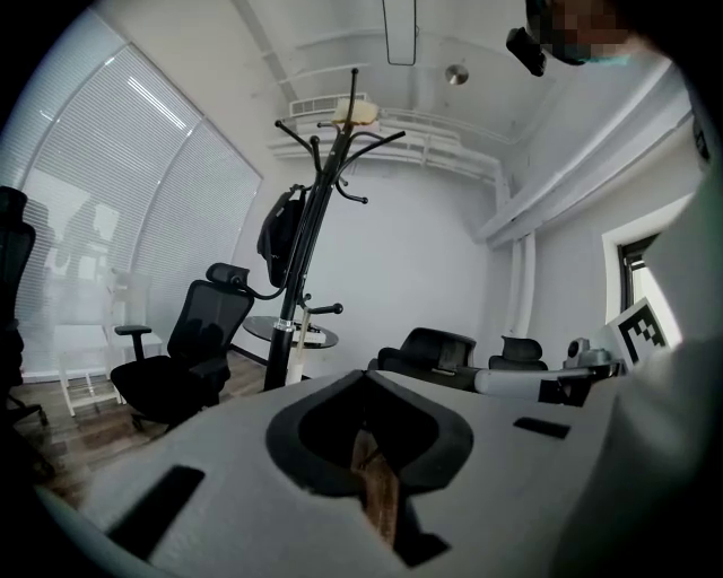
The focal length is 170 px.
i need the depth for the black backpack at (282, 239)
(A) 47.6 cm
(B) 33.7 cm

(A) 47.6 cm

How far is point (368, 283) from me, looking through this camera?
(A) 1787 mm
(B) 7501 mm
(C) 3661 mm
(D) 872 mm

(A) 1787 mm

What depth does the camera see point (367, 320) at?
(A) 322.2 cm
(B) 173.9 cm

(B) 173.9 cm

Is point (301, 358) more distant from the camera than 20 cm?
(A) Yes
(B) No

(A) Yes

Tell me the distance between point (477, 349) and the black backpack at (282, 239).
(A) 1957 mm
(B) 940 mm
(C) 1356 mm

(A) 1957 mm

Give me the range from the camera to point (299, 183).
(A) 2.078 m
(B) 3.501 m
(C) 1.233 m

(A) 2.078 m

